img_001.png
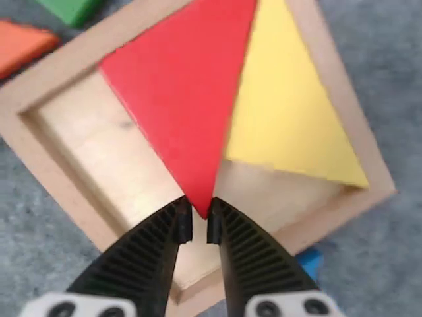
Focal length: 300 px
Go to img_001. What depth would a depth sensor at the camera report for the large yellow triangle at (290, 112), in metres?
Estimated at 0.131 m.
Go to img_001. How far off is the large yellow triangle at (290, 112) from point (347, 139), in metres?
They're about 0.030 m apart.
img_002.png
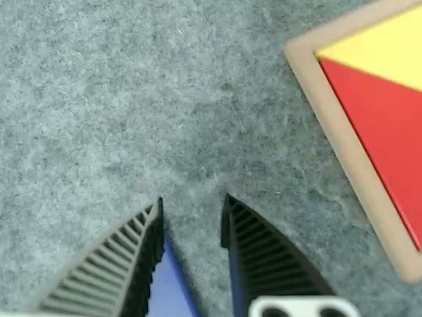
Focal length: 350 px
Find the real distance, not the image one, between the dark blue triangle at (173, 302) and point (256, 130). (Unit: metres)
I'd say 0.093 m.
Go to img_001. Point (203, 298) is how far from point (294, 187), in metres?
Roughly 0.069 m.
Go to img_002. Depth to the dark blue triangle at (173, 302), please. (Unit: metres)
That's 0.168 m.
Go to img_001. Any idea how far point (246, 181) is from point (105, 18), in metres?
Looks like 0.091 m.
